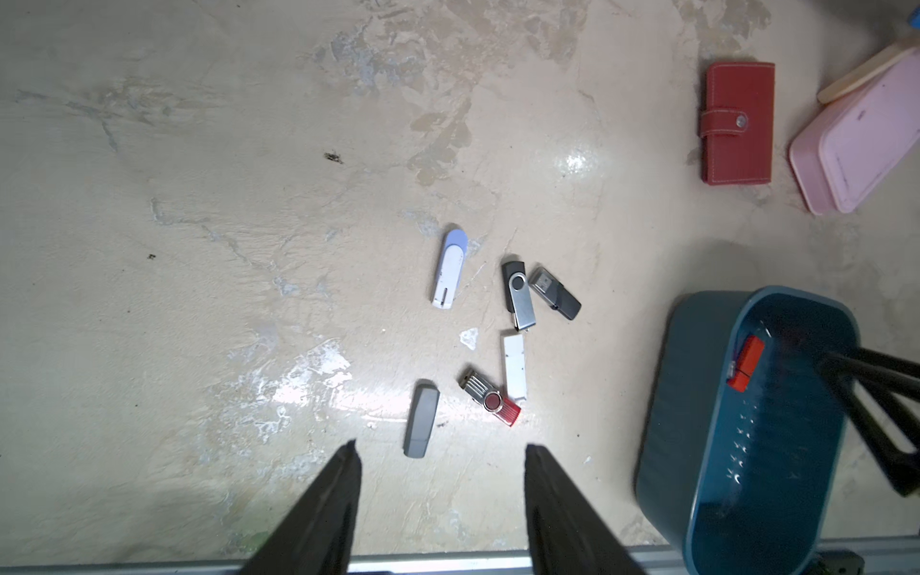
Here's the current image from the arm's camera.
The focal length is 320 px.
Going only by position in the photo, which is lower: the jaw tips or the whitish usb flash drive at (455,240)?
The jaw tips are lower in the photo.

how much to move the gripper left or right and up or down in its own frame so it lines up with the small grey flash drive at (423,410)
The gripper should go 2.2 centimetres to the left and 11.2 centimetres down.

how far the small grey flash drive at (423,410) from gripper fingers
Around 16.6 centimetres, I'd say.

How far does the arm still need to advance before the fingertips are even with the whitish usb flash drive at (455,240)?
About 17.8 centimetres, forward only.

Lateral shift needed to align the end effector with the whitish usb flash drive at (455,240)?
That's 0.4 centimetres to the right.

